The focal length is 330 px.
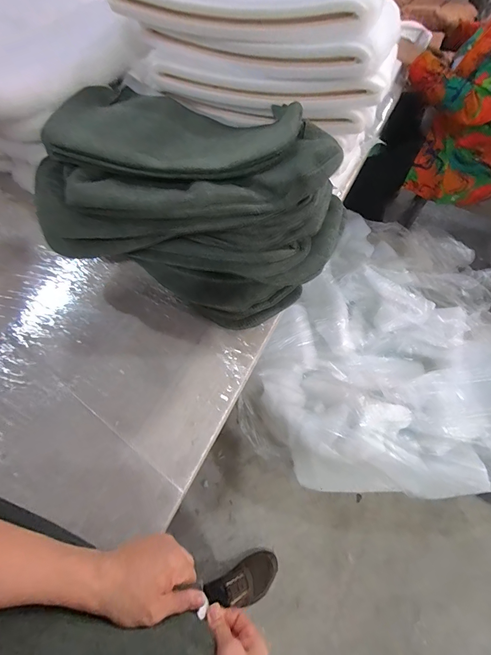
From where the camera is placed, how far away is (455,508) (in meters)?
1.141

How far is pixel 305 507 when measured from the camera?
46.52 inches

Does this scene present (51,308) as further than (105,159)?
Yes

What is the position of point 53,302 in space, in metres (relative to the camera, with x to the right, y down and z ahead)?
(-0.386, -0.058, 0.688)

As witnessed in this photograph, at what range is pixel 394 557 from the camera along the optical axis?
1.078m

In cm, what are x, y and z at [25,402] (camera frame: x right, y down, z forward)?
(-36.8, 12.0, 59.2)

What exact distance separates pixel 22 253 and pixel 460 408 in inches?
47.62

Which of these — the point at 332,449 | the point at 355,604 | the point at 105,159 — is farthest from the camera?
the point at 355,604

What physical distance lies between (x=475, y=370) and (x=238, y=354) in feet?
2.652

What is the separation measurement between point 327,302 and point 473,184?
647mm

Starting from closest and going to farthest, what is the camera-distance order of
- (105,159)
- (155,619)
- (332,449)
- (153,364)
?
(155,619) → (105,159) → (153,364) → (332,449)

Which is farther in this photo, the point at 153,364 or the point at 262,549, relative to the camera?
the point at 262,549

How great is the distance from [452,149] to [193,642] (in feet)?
4.497

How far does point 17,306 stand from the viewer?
678 mm

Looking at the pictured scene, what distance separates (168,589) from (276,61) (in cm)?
80.3

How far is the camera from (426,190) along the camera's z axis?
1.156 m

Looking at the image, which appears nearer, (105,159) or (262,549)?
(105,159)

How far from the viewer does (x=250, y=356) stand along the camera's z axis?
62.5 cm

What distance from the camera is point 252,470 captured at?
1213 millimetres

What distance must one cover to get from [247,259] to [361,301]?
2.734ft

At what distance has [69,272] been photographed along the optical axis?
0.714 m

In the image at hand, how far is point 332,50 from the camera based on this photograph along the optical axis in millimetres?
496

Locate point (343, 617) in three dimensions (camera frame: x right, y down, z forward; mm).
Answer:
(294, 847, 1072)
